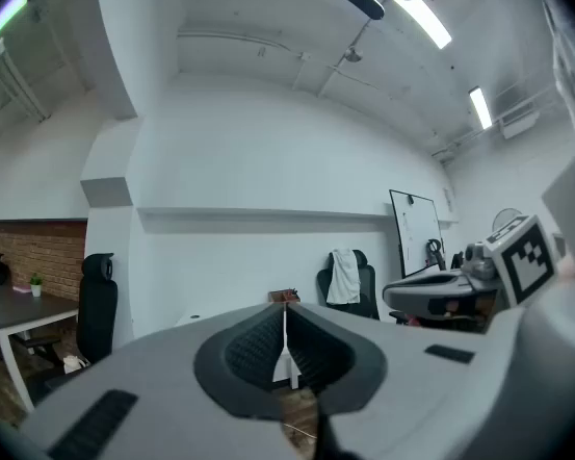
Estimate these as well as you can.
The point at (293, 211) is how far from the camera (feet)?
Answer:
4.1ft
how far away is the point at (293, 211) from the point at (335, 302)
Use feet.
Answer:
2.6ft
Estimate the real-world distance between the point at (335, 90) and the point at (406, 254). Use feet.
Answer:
7.1ft
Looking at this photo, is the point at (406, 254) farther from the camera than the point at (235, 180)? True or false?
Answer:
True
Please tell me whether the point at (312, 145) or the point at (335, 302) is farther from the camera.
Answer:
The point at (312, 145)
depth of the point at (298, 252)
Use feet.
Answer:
4.4ft
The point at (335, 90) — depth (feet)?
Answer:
5.2ft
